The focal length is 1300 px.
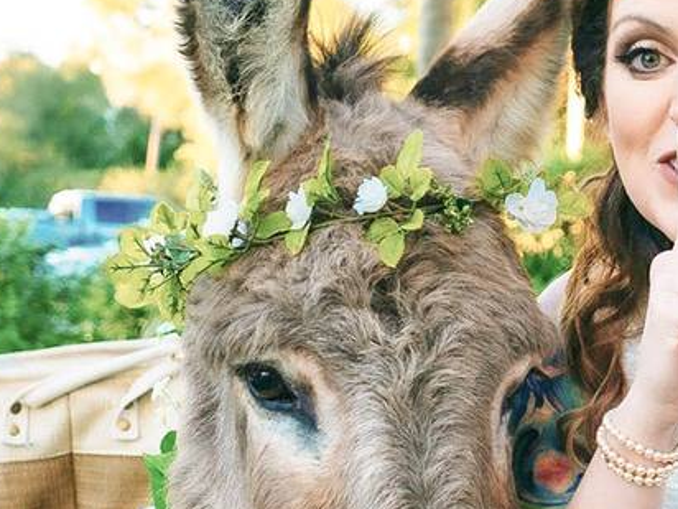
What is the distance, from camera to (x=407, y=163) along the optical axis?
199cm

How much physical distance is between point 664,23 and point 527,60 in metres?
0.58

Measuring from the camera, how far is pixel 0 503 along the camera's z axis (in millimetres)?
2889

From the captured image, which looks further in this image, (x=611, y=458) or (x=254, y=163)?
(x=254, y=163)

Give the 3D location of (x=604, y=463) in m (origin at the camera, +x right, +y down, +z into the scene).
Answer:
(0.36, 0.29, 1.75)

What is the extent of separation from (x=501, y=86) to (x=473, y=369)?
29.0 inches

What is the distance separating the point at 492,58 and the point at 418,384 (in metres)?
0.81

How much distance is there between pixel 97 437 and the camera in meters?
2.91

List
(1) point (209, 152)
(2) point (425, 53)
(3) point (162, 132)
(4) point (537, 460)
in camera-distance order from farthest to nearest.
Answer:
(3) point (162, 132), (2) point (425, 53), (1) point (209, 152), (4) point (537, 460)

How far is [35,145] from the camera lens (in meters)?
64.7

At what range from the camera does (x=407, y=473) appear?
5.78ft

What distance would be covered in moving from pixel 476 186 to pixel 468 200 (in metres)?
0.05

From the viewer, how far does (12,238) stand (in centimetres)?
996

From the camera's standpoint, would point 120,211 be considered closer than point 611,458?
No

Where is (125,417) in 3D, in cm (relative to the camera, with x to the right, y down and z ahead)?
(-46, 35, 289)

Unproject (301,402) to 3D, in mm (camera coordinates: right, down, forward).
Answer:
(-53, 215, 1903)

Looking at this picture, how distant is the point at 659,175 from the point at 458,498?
0.55 meters

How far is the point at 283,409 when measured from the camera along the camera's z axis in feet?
6.31

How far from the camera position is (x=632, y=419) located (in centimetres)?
169

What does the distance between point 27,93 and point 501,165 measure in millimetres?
66869

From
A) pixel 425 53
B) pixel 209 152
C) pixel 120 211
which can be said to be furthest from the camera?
pixel 120 211

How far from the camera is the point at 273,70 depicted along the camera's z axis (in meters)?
2.17
